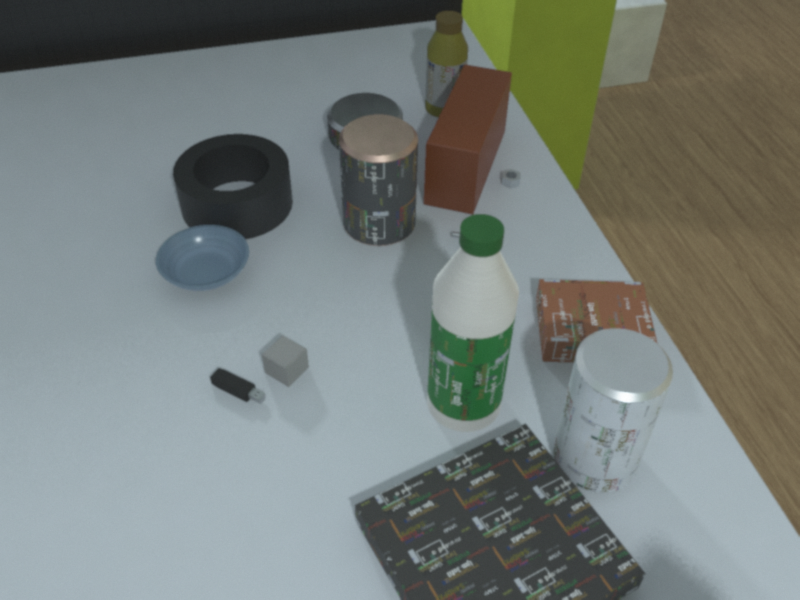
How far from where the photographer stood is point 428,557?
0.581 m

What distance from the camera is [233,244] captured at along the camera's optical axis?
2.685 ft

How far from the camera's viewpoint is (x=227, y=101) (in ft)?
3.330

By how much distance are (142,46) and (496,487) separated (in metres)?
0.798

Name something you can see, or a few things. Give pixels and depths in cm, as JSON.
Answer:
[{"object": "bowl", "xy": [202, 257], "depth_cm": 81.8}]

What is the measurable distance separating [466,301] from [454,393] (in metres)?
0.098

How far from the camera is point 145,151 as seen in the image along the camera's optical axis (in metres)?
0.943

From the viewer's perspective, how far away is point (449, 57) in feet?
3.074

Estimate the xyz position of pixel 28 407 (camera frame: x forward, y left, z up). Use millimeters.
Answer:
(696, 307, -89)

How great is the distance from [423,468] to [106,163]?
1.699ft

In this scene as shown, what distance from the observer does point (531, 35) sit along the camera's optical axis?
71.19 inches

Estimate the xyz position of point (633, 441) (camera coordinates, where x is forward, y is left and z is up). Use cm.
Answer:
(59.4, -16.5, -10.0)

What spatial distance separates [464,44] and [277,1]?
0.314 meters

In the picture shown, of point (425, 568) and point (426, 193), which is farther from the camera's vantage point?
point (426, 193)

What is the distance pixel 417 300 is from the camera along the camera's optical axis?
2.580 ft

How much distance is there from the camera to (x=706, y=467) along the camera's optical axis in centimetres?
66.3

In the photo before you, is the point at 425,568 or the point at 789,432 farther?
the point at 789,432

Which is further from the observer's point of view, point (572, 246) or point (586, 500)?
point (572, 246)
